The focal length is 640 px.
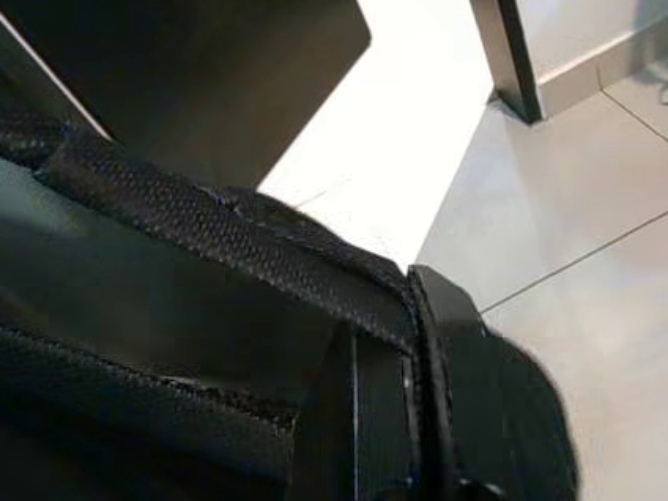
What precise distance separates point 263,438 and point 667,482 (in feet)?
2.884

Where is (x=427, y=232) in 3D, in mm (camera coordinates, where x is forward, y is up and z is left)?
(1197, 35, -176)

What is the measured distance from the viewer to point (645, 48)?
3.925 feet

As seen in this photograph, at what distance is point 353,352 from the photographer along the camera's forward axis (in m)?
0.078

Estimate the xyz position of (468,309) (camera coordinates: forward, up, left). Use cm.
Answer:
(8.6, -0.8, -1.8)

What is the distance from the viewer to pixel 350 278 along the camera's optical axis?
0.279 ft

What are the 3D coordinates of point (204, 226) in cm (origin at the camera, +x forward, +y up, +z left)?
(8.2, 0.3, 1.7)

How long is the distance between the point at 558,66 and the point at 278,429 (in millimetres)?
1228

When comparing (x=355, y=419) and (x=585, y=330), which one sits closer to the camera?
(x=355, y=419)

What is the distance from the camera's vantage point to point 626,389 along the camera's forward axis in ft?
2.911

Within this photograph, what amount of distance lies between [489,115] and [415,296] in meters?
1.310

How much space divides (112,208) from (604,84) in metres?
1.320

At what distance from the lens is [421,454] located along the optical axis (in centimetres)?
6.9

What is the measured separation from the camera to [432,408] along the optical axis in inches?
2.78

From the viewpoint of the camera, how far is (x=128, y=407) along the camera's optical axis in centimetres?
11.3

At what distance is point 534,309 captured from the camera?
100.8 cm

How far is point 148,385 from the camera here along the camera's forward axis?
0.108 m

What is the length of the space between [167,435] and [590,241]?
1029mm

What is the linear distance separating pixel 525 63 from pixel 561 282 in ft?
1.386
